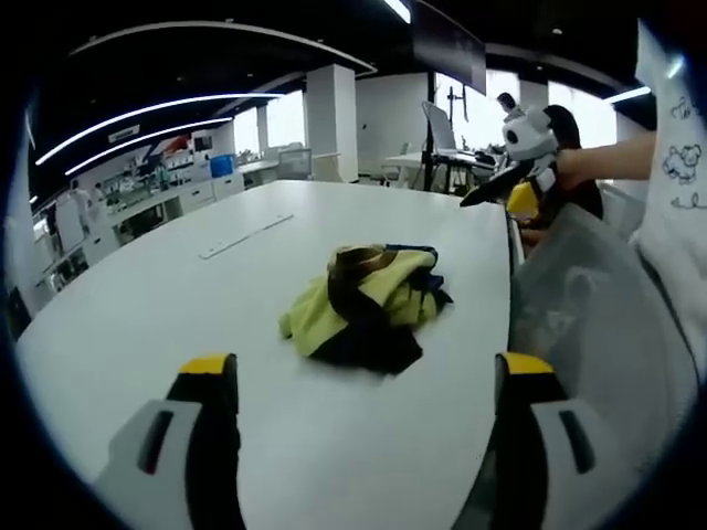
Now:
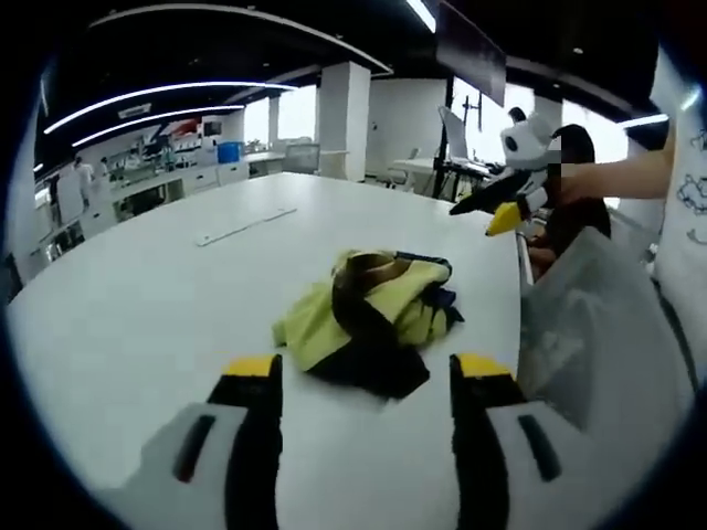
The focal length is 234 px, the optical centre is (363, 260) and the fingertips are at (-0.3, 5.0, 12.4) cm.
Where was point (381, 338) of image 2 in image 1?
[374, 321]
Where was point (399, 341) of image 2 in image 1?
[391, 323]
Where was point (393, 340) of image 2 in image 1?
[385, 322]
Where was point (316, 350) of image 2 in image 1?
[317, 337]
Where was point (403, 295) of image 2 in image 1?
[390, 281]
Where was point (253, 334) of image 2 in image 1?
[261, 329]
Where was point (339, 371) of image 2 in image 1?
[339, 353]
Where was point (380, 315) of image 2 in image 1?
[371, 301]
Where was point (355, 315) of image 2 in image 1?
[349, 303]
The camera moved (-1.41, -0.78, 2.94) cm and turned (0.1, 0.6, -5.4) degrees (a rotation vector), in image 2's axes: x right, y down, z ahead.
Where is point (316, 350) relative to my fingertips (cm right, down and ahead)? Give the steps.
Match in image 1: (317, 337)
Lens distortion: too large to triangulate
Depth by eye ~ 20.0 cm
Right of the camera ~ -4.3 cm
Down from the camera ~ 8.3 cm
Offset = (right, down, depth) - fingertips = (-4.3, 8.3, 20.0) - (-0.3, 5.0, 12.4) = (-4.0, 3.3, 7.6) cm
If I closed now, would that point be between the fingertips? no
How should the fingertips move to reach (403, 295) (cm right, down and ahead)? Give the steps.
Match in image 1: (390, 281)
Lens distortion: small
Corrected for the turn = (390, 281) rotated by (-0.1, -0.6, 5.4) degrees = (385, 284)
Shift in x = 385 - 403 = -18 px
Pixels from centre = 385 - 363 = 22 px
Depth = (focal length * move right - pixels from centre * move ahead) / shift = (234 * (-1.41) - 22 * 2.94) / (-18) = (-329.94 - 64.68) / (-18) = -394.62 / (-18) = 21.9 cm
Right of the camera = (x - centre x) * depth / focal length = (403 - 363) * 21.9 / 234 = 3.7 cm
Down from the camera = (y - centre y) * depth / focal length = (295 - 260) * 21.9 / 234 = 3.3 cm
Offset = (right, down, depth) - fingertips = (3.7, 3.3, 21.9) - (-0.3, 5.0, 12.4) = (4.0, -1.7, 9.5) cm
If I closed now, would that point be between the fingertips? no
